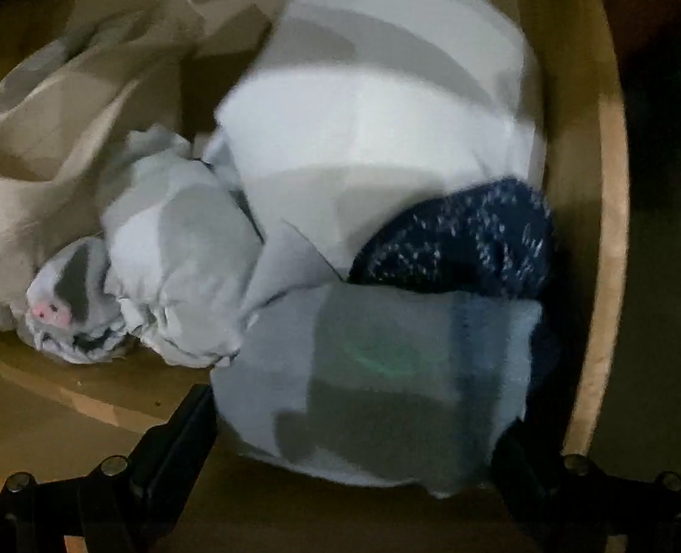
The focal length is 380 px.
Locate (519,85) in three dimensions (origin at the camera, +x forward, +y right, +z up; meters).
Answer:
(0.118, 0.068, 0.073)

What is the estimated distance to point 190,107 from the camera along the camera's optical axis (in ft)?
0.593

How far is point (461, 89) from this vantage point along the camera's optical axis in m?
0.112

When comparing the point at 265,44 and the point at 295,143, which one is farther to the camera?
the point at 265,44

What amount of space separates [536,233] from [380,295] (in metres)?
0.054

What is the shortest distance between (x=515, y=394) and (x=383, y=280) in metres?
0.051

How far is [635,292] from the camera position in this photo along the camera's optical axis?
19.5cm

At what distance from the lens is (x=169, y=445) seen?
7.9 centimetres

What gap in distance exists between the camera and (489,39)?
0.112 meters

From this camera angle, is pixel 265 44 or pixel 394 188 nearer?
pixel 394 188

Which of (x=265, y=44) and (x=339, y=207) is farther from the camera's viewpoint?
(x=265, y=44)

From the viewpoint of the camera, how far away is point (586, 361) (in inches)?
3.75

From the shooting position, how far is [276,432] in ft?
0.322

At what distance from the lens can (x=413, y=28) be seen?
0.108 metres

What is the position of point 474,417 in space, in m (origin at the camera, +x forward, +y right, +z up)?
(0.088, 0.035, -0.036)

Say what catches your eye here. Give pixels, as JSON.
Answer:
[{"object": "beige garment", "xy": [41, 168]}]

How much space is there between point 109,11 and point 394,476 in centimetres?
32.2

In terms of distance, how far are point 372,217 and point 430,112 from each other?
0.040m
